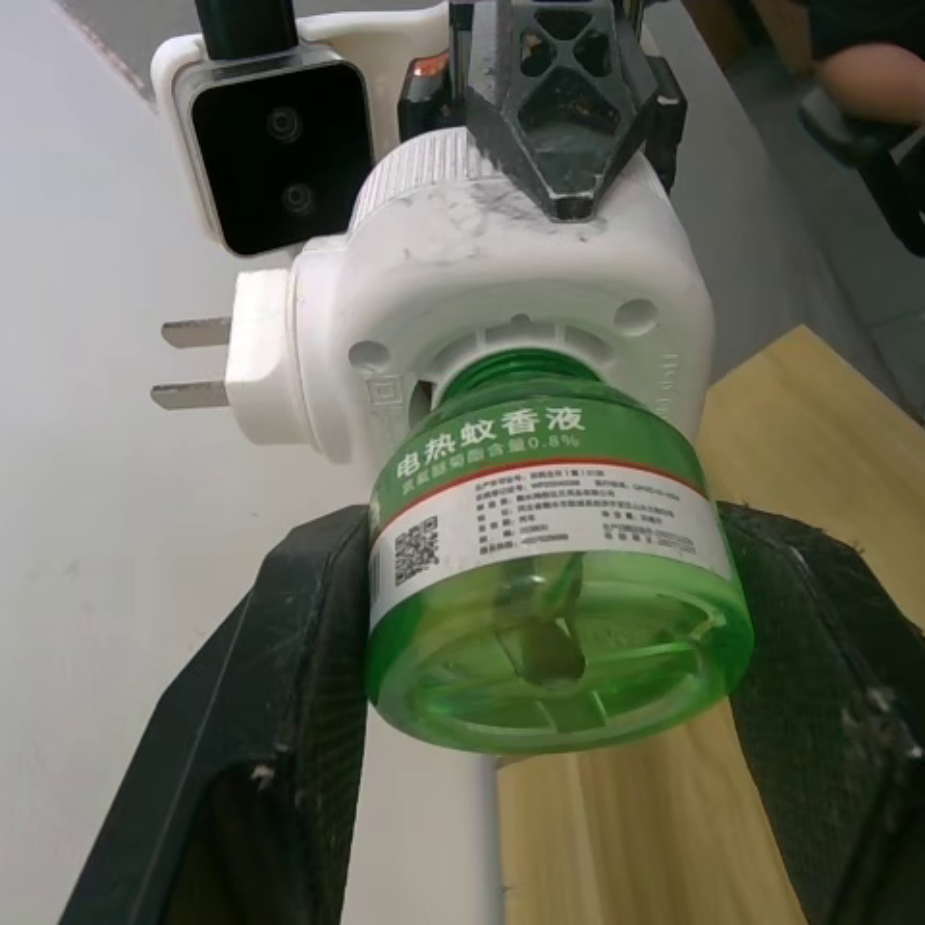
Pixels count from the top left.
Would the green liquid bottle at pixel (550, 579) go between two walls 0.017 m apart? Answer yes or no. No
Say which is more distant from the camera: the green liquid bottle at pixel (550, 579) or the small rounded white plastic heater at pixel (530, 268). The small rounded white plastic heater
